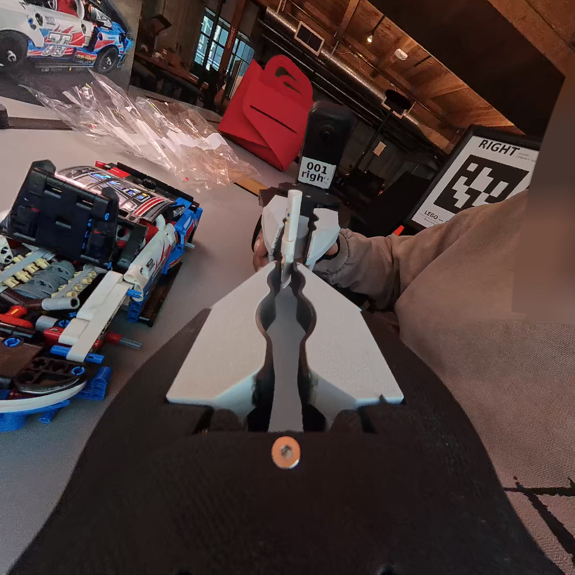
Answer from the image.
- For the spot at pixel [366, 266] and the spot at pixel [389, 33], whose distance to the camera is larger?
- The spot at pixel [389, 33].
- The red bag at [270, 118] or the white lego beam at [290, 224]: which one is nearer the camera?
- The white lego beam.
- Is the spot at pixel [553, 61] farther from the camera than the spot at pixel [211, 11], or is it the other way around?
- The spot at pixel [211, 11].
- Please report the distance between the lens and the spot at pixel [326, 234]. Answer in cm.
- 19.8 cm.
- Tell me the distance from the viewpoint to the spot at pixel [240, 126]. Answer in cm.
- 88.8 cm.
